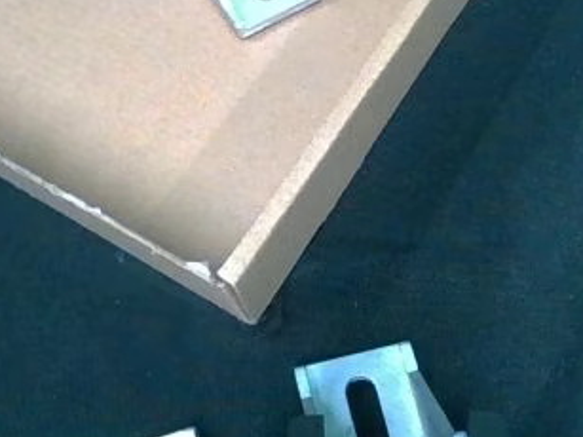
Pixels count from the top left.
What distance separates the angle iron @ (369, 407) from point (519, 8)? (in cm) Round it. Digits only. 16
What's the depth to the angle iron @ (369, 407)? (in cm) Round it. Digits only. 22
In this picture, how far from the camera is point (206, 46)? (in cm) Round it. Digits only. 27
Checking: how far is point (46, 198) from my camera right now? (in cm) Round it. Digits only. 24
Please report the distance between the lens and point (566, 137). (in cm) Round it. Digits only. 25
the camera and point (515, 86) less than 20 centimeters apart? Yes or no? no
